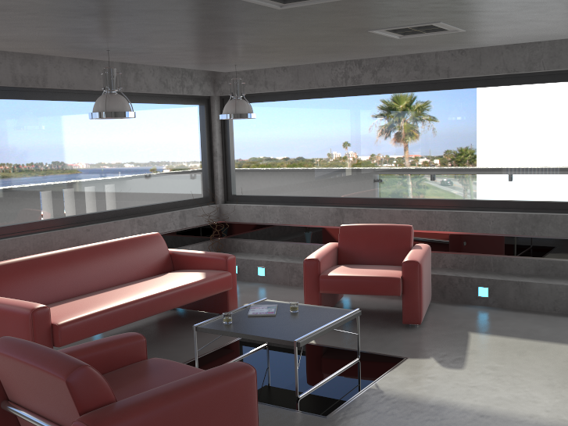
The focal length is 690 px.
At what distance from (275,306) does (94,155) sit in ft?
10.6

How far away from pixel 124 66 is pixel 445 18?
14.7 feet

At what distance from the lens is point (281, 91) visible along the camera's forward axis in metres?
9.01

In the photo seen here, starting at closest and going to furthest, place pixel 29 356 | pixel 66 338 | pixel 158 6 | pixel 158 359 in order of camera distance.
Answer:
pixel 29 356, pixel 158 6, pixel 158 359, pixel 66 338

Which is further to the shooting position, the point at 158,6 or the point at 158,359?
the point at 158,359

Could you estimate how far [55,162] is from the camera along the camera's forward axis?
24.5 feet

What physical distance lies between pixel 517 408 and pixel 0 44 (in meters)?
4.58

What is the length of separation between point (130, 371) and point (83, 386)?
40.0 inches

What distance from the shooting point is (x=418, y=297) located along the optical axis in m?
6.62

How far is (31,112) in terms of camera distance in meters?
7.20

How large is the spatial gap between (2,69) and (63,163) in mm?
1241

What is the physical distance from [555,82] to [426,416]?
430 centimetres

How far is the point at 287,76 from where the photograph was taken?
889cm

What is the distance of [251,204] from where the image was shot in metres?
9.54

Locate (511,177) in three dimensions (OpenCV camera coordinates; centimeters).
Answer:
(252, -39, 771)

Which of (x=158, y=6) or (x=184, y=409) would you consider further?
(x=158, y=6)

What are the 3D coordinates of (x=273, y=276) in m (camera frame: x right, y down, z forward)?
(-0.14, 0.81, 8.88)

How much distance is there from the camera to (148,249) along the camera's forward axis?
24.0ft

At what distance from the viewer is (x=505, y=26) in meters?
5.26

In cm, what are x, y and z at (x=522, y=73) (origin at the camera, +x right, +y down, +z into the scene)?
(255, -149, 746)

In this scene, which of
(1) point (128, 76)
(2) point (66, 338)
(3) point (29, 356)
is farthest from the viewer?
(1) point (128, 76)

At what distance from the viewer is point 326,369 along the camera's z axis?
5590mm

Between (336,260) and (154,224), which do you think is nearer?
(336,260)
